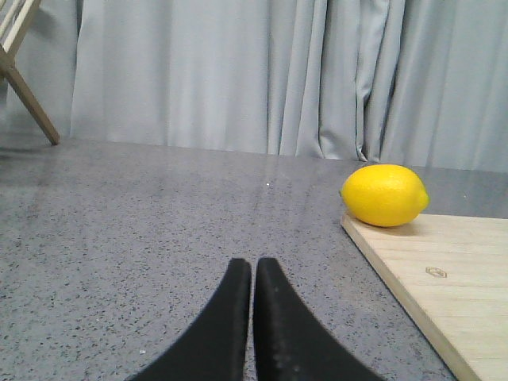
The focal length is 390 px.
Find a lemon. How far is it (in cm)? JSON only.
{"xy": [385, 194], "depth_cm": 39.5}
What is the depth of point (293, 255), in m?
0.38
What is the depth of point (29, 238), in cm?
36.9
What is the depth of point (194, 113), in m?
0.78
